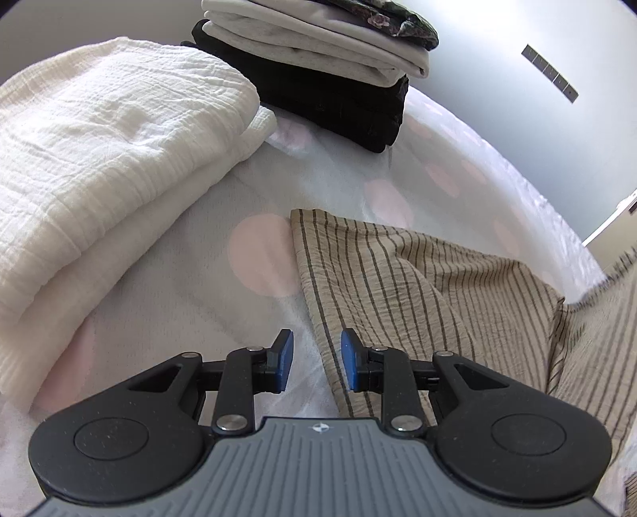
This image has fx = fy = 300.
Quick one: depth of pixel (243, 344)? -> about 7 inches
How far is it from pixel (449, 173) over to pixel (285, 80)? -> about 12 inches
What's the length of the vector from pixel (196, 78) to pixel (243, 344)? -> about 8 inches
How far back is pixel (196, 78) relative to pixel (407, 487), as seen by the camera? -> about 6 inches
I'm checking: pixel (285, 80) further than 5 inches from the camera? Reply YES or NO. -> YES
Who is nearer to the camera, pixel (451, 78) or pixel (449, 173)? -> pixel (449, 173)
Along the viewing direction, how far away is pixel (493, 223)? -> about 17 inches
